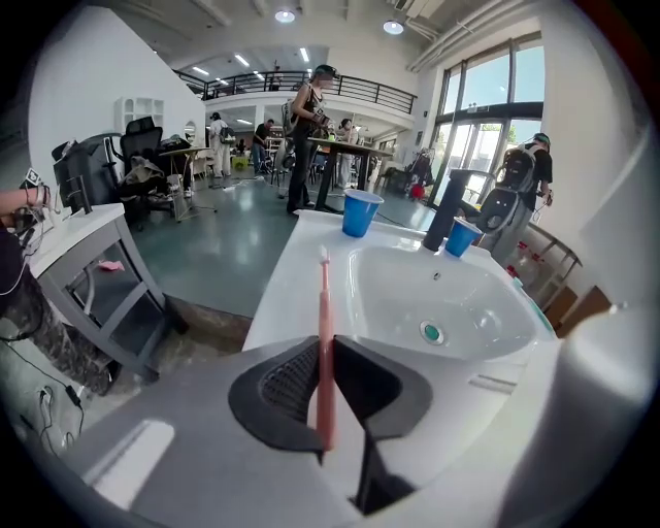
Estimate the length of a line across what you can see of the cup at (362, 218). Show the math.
True span ≈ 8.6 cm
Edge pixels: (361, 236), (364, 190)
Apparent span = √((364 - 361)² + (236 - 190)²) = 46 px
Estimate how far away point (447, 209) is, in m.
0.257
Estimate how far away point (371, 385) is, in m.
0.068
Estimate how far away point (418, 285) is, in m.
0.285
